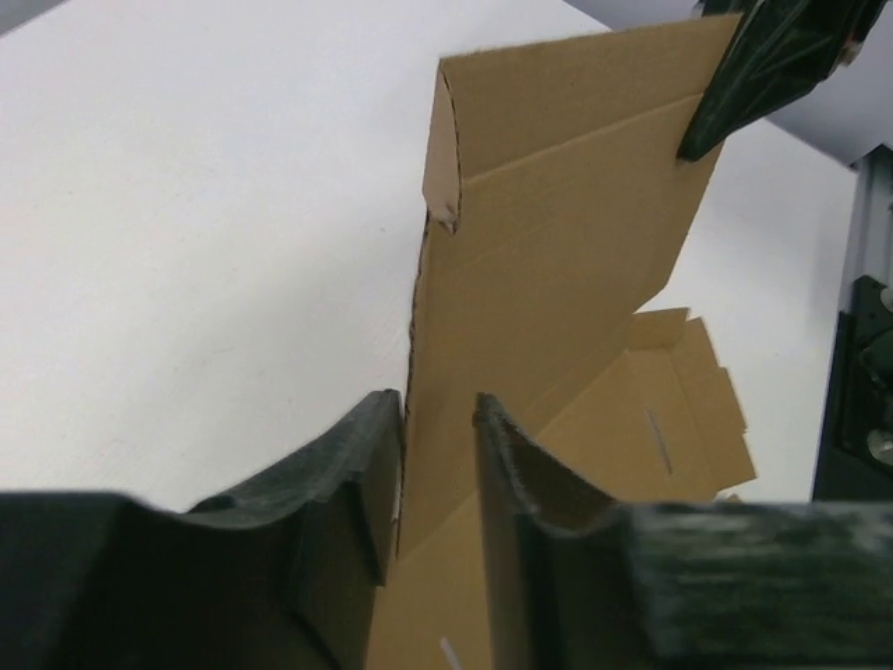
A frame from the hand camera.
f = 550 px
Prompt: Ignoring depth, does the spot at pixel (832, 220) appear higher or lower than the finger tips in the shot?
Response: In the shot, the spot at pixel (832, 220) appears higher than the finger tips.

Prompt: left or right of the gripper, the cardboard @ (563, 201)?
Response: I'm going with right.

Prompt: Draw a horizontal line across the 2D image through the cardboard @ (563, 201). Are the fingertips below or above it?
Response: The fingertips appear below the cardboard @ (563, 201) in the 2D image.

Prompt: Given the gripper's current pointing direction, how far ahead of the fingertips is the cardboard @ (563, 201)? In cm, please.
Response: Roughly 6.5 cm.

